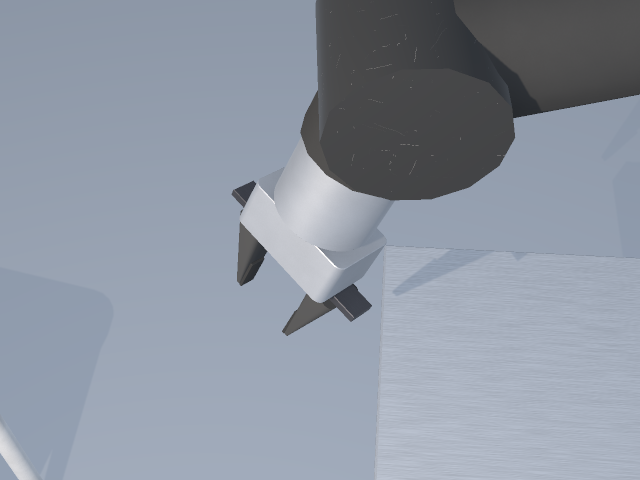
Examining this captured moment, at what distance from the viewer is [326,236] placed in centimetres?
61.5

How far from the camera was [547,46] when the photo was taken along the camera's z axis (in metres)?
0.501

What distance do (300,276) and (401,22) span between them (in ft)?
0.688

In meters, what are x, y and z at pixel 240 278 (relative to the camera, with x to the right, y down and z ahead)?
(-0.061, 0.029, 0.724)

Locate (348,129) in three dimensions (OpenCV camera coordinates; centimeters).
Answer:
(1.5, -6.0, 51.5)

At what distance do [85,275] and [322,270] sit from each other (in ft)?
3.984

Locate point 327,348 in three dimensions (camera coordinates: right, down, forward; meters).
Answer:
(0.013, 0.190, 1.661)

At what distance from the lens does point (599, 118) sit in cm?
197.7

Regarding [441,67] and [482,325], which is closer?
[441,67]

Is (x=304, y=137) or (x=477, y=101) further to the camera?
(x=304, y=137)

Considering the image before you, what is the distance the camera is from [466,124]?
0.514 metres

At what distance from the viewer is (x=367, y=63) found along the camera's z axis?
19.50 inches

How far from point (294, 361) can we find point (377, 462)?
87.0cm

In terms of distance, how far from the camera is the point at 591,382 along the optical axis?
0.822 metres

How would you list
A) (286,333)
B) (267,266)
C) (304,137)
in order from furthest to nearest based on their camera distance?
(267,266) > (286,333) > (304,137)

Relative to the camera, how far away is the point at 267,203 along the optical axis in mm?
642

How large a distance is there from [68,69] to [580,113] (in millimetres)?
1111

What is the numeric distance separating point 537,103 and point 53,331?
1331mm

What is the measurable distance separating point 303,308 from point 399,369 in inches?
7.30

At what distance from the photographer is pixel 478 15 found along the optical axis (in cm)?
50.9

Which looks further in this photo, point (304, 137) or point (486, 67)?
point (304, 137)

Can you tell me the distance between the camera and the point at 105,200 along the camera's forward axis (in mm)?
1869

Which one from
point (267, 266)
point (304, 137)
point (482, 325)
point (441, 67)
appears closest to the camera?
point (441, 67)
